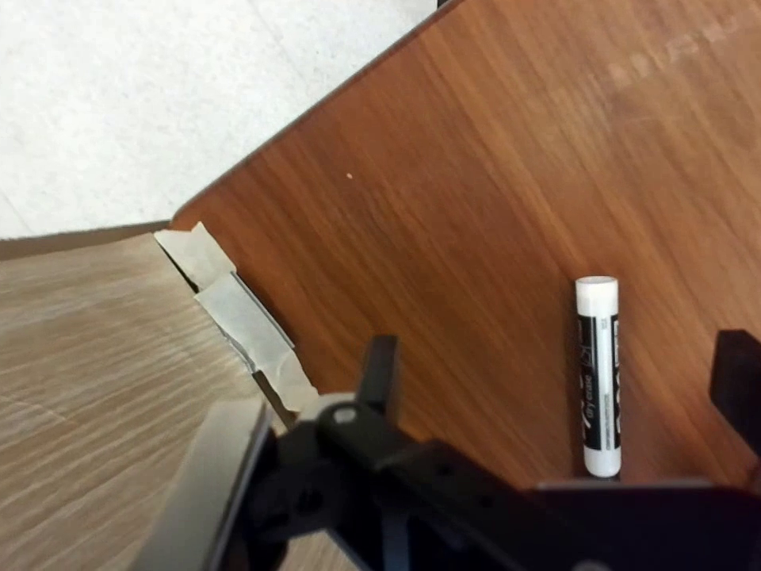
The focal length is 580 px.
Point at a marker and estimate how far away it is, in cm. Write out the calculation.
Pixel: (596, 286)
Opposite edges: (580, 377), (618, 376)
Span in pixels = √((618 − 580)² + (377 − 376)²) = 38 px
True span ≈ 1.6 cm
Depth = focal length × true span ÷ span in pixels = 580 × 1.6 ÷ 38 = 24.4 cm
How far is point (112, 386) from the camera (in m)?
0.209
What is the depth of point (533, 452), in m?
0.285
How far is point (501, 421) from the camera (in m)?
0.283
